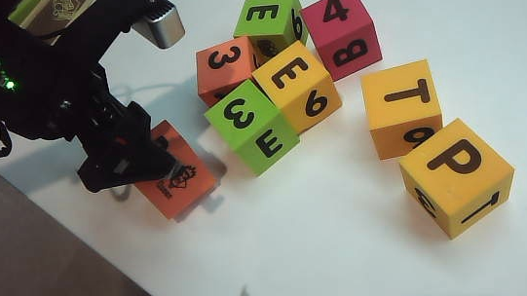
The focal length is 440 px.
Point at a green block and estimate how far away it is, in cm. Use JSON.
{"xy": [250, 124], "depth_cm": 35.3}
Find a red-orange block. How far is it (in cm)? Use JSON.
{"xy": [227, 64], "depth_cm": 39.2}
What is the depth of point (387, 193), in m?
0.343
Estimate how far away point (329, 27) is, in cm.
37.4
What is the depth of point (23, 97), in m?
0.267
